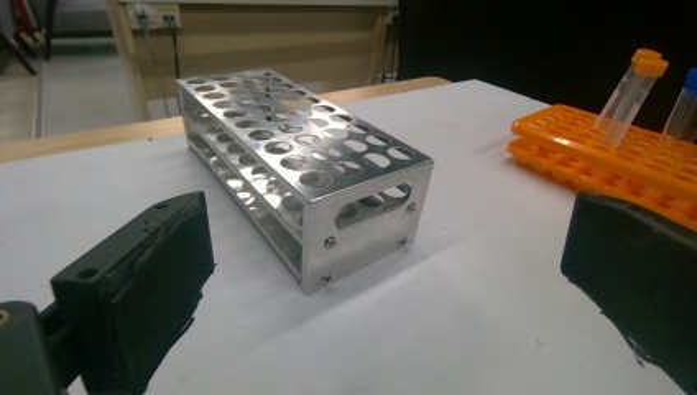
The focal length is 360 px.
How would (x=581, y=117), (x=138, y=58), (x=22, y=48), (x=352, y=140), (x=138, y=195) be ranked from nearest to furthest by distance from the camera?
(x=352, y=140)
(x=138, y=195)
(x=581, y=117)
(x=138, y=58)
(x=22, y=48)

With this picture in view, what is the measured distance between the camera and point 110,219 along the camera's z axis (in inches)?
11.07

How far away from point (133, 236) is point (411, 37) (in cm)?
163.8

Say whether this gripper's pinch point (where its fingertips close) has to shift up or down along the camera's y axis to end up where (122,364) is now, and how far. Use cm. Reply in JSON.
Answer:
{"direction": "down", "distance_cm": 2.6}

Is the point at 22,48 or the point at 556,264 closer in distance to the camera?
the point at 556,264

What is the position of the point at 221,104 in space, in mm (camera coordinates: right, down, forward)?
(-108, -79, 304)

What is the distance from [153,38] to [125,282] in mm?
1592

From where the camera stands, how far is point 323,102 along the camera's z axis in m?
0.32

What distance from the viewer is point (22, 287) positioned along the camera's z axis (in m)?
0.22

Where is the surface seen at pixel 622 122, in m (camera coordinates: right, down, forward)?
(0.261, -0.071, 0.337)

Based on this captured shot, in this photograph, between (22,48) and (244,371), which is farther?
(22,48)

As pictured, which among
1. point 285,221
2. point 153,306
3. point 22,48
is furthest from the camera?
point 22,48

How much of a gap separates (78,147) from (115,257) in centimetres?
45.3

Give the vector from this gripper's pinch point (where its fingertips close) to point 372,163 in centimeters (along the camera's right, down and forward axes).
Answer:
(0.6, -2.4, 12.0)

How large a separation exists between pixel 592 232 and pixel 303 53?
181.5 centimetres

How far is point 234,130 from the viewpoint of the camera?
0.847ft

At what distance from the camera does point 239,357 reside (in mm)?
191

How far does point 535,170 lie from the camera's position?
40.0 centimetres

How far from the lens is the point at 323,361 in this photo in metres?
0.19

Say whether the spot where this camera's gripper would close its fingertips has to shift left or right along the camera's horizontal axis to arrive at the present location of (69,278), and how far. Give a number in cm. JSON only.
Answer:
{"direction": "left", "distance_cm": 5.3}

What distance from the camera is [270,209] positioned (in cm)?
23.7

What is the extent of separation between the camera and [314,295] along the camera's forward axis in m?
0.23

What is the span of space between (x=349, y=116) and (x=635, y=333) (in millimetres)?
252

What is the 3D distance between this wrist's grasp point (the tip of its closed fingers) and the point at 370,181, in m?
0.10

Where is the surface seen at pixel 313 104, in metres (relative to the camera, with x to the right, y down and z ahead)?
(-0.030, -0.081, 0.313)

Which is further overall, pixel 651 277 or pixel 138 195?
pixel 138 195

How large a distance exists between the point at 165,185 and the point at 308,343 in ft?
0.69
